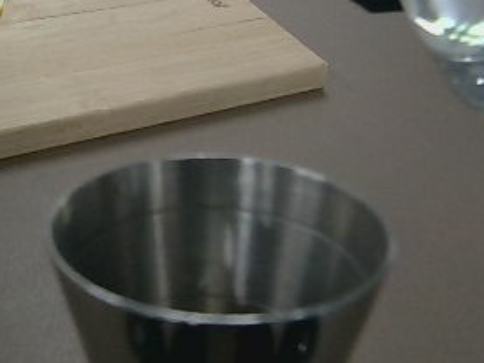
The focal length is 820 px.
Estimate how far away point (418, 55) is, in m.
0.525
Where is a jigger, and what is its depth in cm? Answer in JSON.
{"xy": [219, 277], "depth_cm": 13.3}
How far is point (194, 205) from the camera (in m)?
0.133
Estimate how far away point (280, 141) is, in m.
0.433
